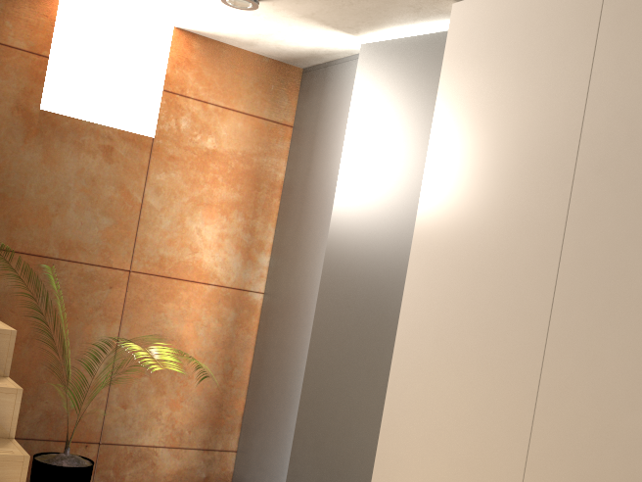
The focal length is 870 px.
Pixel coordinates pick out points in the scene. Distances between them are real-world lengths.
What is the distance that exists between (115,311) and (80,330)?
21 centimetres

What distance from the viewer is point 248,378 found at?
16.2 feet

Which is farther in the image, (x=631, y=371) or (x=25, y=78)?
(x=25, y=78)

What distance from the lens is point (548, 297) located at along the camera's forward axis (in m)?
2.83

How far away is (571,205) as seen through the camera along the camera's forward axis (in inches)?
111

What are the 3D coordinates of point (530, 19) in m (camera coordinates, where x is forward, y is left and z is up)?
(3.15, -0.75, 0.79)

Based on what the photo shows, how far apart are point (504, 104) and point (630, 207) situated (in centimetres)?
74

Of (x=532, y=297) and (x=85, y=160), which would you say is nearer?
(x=532, y=297)

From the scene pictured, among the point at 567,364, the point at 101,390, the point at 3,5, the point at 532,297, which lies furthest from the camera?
the point at 101,390

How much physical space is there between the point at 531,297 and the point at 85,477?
2.33 m

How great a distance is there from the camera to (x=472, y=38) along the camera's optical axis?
3417 millimetres

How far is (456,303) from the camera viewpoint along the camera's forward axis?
10.5 feet

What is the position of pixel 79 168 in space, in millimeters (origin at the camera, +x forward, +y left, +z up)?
(4405, 1222, 368)

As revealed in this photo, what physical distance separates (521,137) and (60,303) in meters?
2.50

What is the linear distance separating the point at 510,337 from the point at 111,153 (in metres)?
2.44

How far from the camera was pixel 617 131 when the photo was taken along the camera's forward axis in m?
2.72

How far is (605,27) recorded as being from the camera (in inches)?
112

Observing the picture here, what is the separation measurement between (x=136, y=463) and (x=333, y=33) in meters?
2.46

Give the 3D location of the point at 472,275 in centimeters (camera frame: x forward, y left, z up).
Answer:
(316, -55, -13)

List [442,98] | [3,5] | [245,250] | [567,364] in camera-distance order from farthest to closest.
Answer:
[245,250]
[3,5]
[442,98]
[567,364]

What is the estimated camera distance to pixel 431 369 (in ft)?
10.7

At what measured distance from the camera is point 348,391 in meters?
3.93
